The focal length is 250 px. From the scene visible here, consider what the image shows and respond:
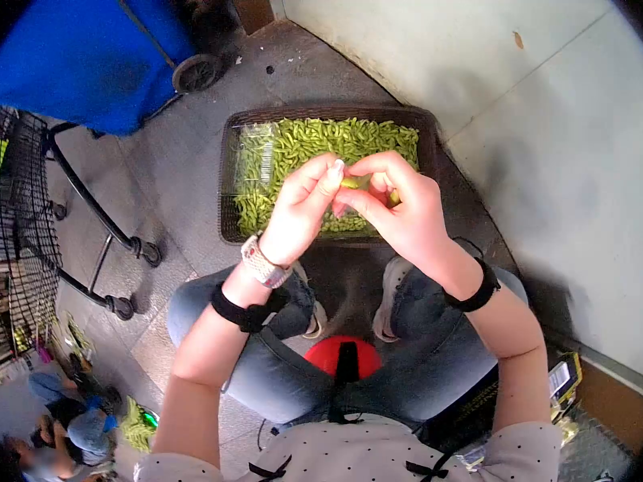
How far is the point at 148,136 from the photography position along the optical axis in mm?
763

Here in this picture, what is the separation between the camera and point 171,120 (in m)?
0.76

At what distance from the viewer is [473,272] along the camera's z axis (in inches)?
8.20

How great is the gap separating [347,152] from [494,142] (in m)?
0.43

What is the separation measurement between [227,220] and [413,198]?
60.4 centimetres

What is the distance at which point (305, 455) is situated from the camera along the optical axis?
18.6 cm

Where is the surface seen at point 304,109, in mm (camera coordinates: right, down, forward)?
(-53, -395, 668)

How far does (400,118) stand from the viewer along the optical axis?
684 mm

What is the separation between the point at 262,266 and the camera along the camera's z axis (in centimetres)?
22.9

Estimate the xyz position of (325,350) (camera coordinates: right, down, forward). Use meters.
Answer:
(0.011, 0.338, 0.713)

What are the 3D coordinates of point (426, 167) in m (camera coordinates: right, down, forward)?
(0.341, -0.241, 0.726)

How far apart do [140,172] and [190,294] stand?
2.684ft

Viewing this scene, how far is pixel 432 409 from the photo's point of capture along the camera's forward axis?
38.1 centimetres

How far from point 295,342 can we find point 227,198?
50.6 centimetres

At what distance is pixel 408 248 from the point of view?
20.7cm

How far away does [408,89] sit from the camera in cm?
63.1

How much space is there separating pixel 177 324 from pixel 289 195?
24.0 centimetres

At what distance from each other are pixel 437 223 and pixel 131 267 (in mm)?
1090
